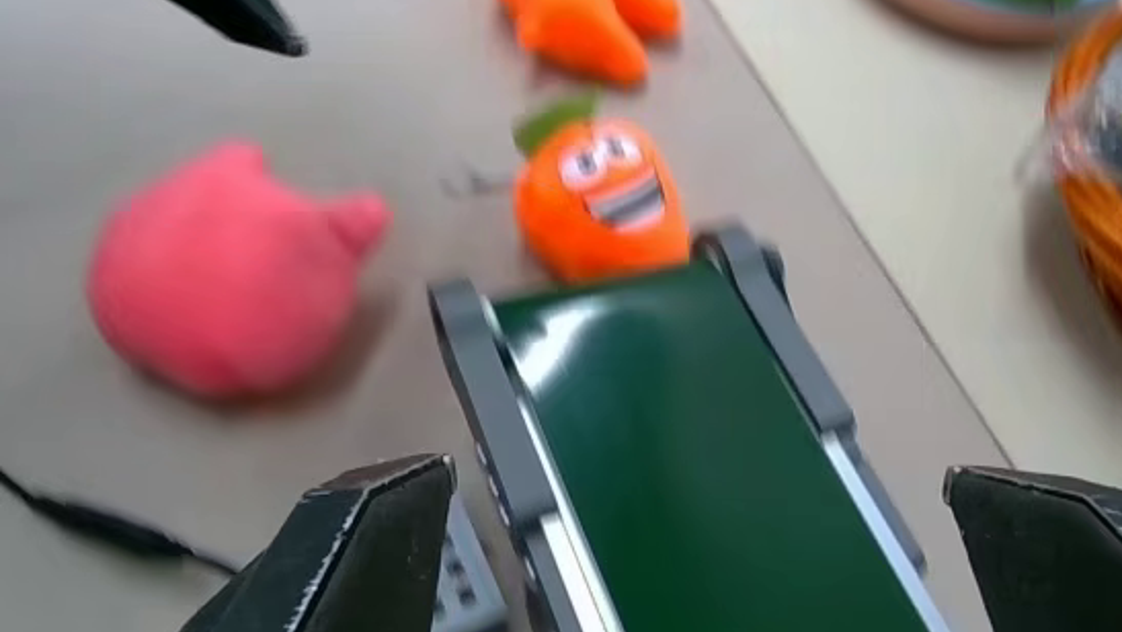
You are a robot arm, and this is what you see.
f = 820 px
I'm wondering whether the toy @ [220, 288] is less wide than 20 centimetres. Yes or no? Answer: yes
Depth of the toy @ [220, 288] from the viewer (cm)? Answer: 27.1 centimetres
